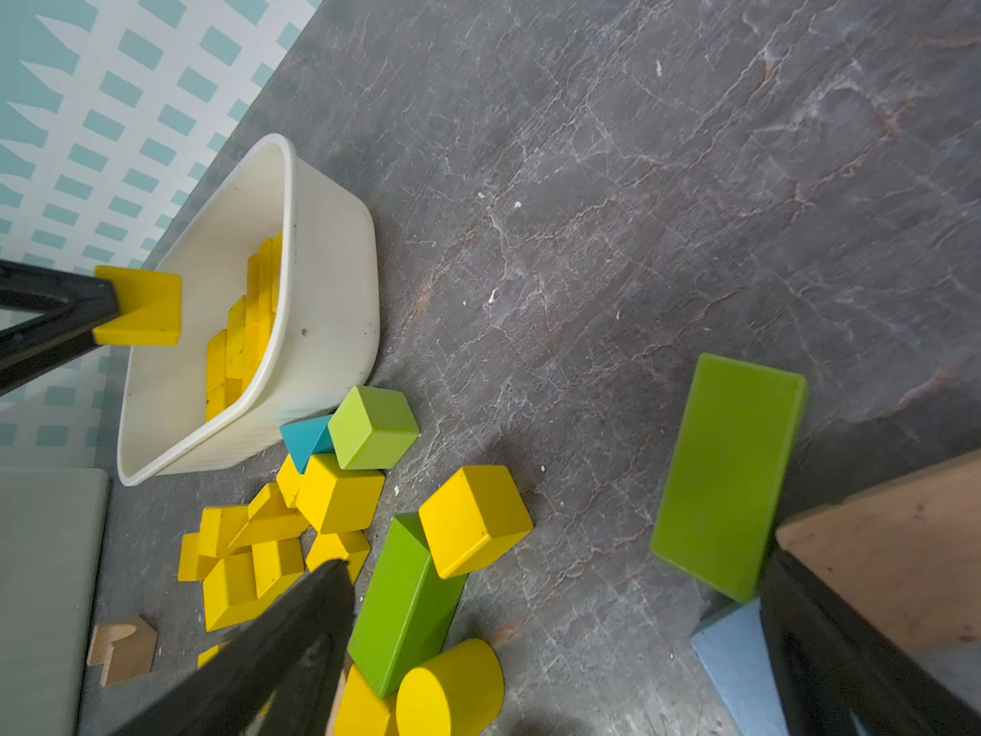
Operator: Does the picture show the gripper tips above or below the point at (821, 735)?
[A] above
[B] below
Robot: A
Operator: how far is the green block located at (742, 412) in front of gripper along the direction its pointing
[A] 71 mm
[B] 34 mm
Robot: B
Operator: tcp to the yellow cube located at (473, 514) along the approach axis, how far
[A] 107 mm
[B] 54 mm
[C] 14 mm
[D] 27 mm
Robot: B
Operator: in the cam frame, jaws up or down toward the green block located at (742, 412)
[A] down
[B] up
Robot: B
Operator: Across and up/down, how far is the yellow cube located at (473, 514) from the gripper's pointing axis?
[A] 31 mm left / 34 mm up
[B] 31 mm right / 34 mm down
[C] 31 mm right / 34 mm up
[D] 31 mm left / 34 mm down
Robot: D
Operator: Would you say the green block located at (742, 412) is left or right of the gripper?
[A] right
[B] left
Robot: A
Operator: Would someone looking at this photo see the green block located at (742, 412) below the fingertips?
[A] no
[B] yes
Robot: A
